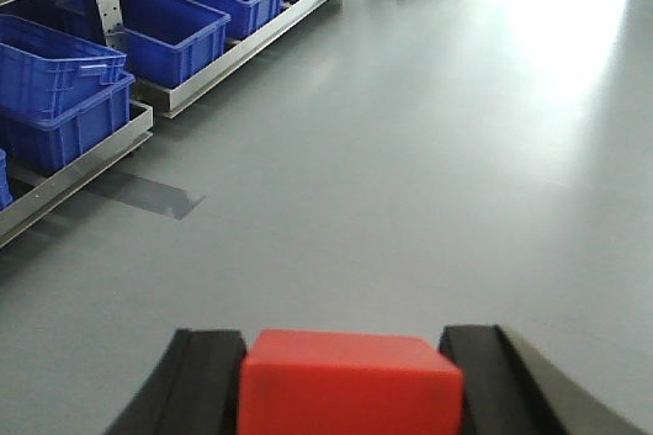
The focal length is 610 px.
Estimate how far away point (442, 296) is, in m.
1.547
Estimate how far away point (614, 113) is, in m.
2.285
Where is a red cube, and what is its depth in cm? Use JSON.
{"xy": [349, 417], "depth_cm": 9.4}
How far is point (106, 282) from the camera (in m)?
1.583
